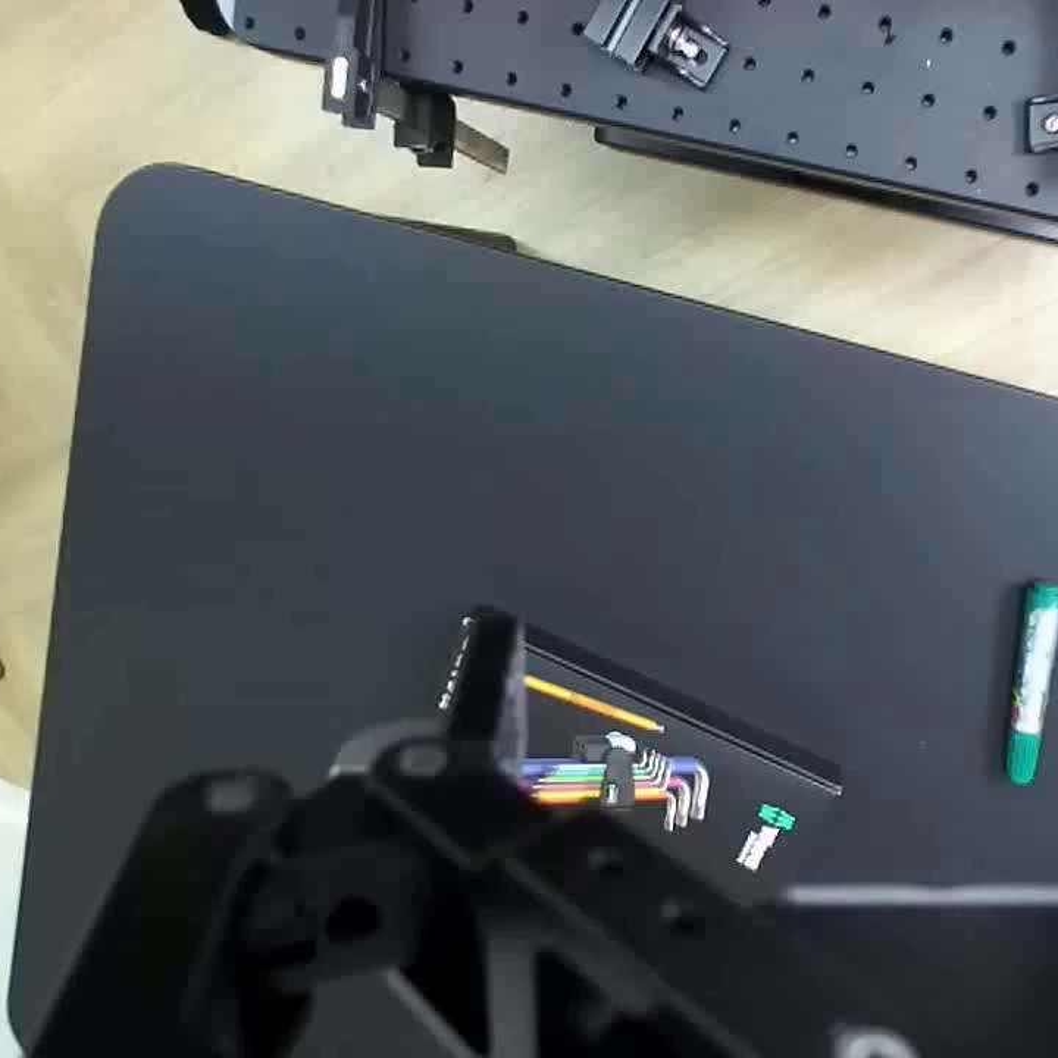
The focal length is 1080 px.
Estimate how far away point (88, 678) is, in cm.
74.2
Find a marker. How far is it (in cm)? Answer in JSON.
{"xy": [1045, 597], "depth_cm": 59.6}
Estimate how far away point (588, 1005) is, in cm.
10.1
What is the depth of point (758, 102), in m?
0.556
